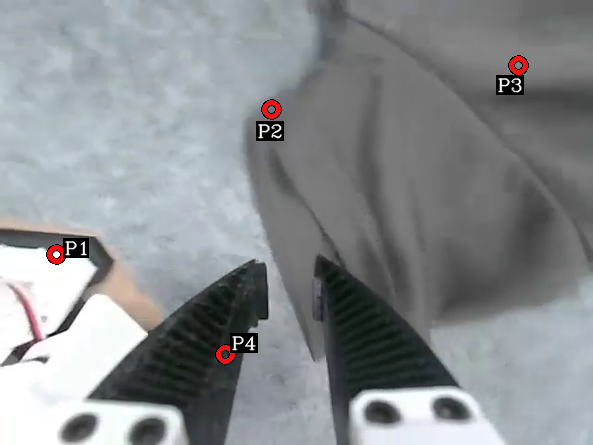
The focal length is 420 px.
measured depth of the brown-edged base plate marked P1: 16.3 cm
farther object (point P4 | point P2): Point P2
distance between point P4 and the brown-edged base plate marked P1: 10.3 cm
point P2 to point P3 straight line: 8.4 cm
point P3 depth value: 14.1 cm
